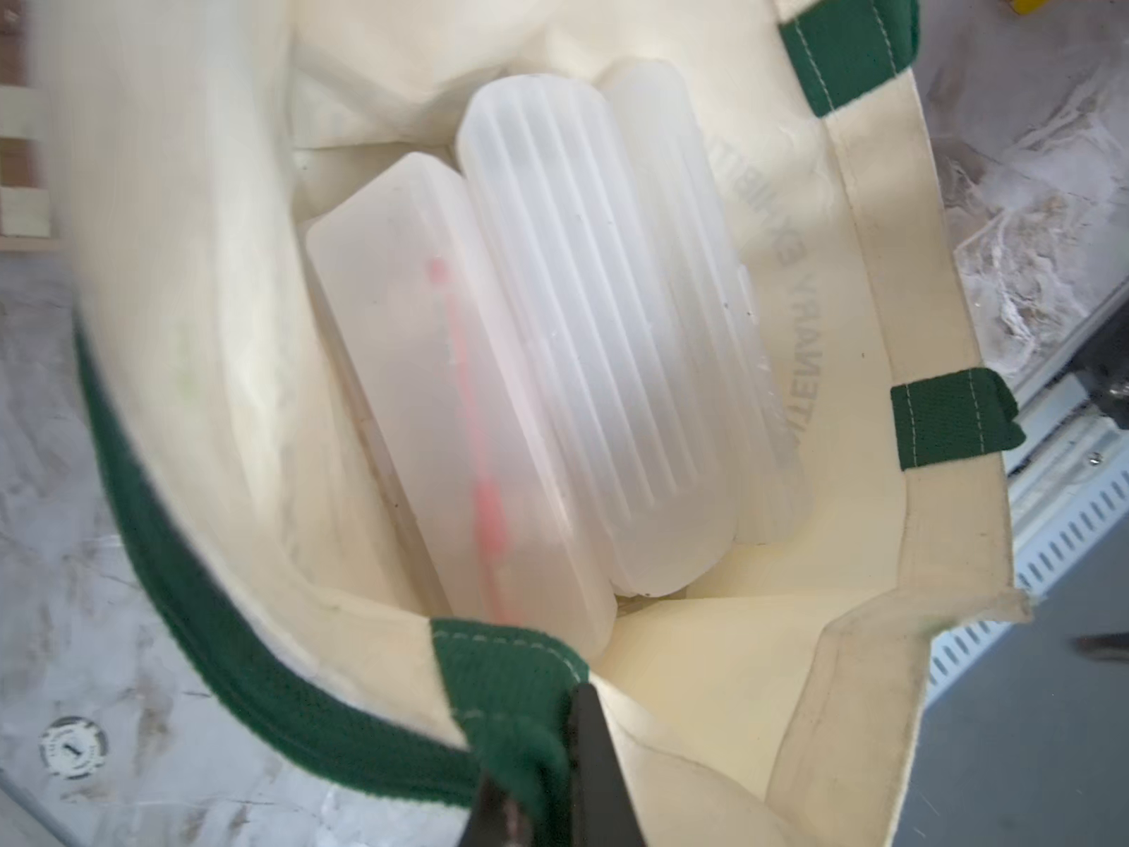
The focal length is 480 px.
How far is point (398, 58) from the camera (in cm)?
17.1
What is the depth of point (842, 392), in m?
0.23
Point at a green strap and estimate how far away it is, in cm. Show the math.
Pixel: (956, 413)
Endpoints: (946, 375), (963, 458)
Size in the image = sqrt((963 - 946)^2 + (458 - 375)^2) = 85 px
Actual size ≈ 3.5 cm
Depth = focal length * actual size / size in the image = 480 * 3.5 / 85 = 19.8 cm
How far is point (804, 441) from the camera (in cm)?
23.7
